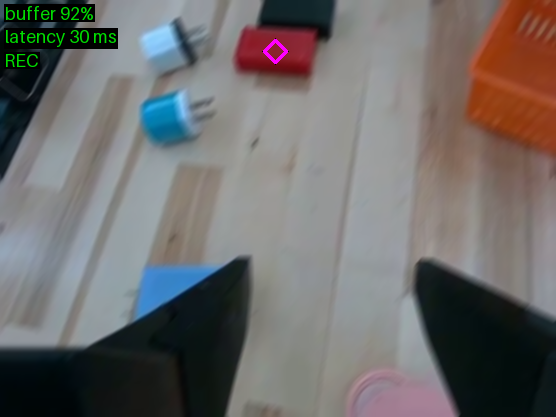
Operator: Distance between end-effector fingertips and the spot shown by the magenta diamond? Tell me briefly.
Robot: Estimated at 24.1 cm.
